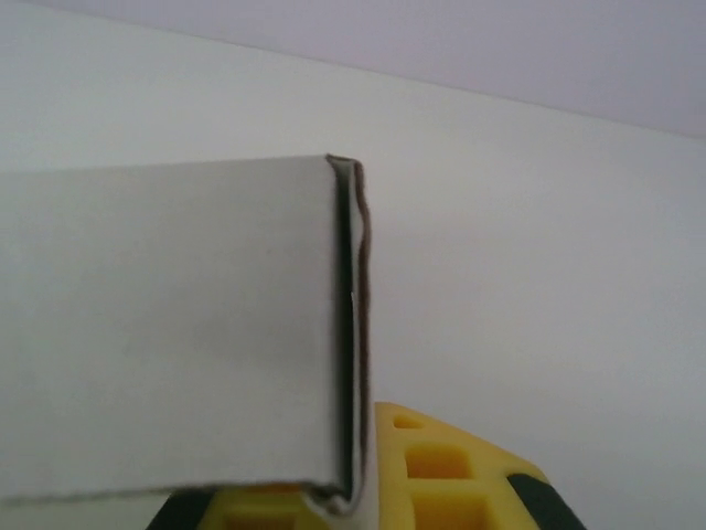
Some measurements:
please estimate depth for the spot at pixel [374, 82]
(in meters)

~0.45m

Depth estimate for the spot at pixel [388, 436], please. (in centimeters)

~8cm

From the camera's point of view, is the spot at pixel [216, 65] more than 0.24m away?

Yes

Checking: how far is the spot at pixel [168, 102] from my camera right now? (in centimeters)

~40cm

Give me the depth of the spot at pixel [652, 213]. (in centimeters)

~41cm

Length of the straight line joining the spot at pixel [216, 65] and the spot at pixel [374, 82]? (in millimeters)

~163mm

